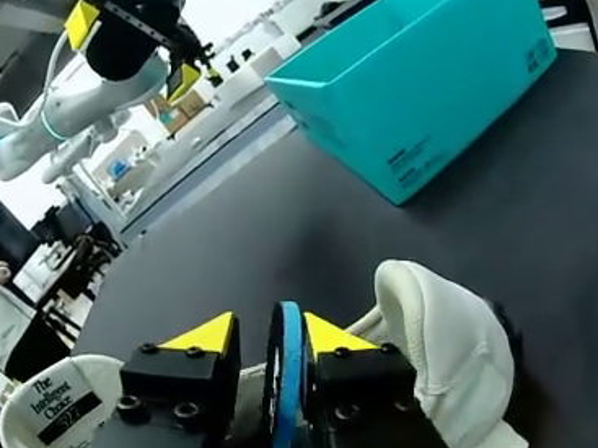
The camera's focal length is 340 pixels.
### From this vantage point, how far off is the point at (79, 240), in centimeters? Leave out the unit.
195.8

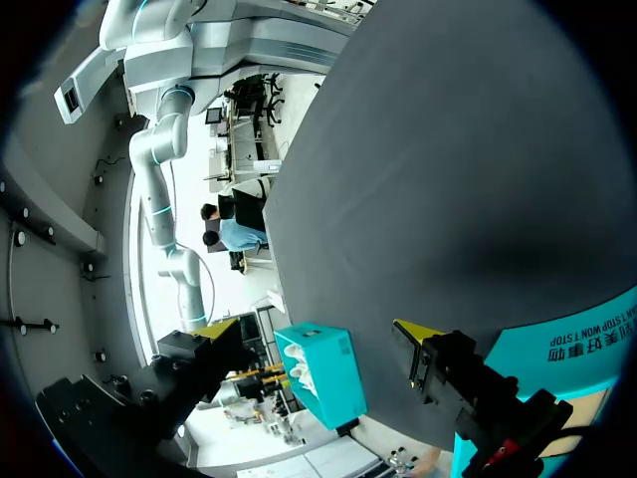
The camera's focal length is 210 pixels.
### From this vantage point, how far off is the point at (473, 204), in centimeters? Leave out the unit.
21.8

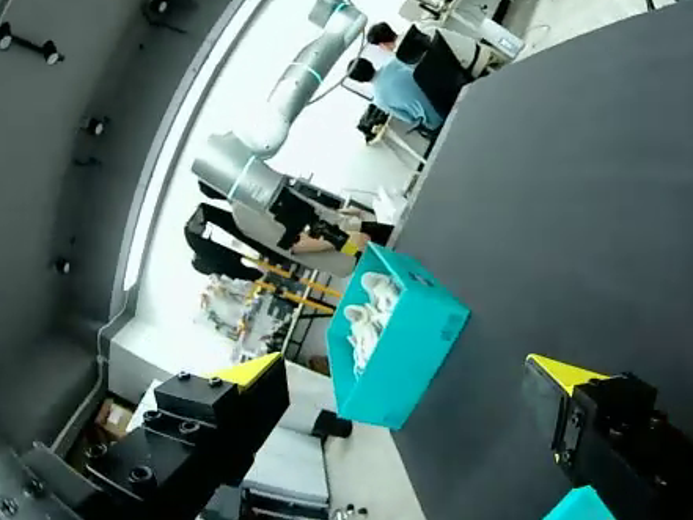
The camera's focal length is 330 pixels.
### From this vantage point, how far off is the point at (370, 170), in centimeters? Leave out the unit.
325.4

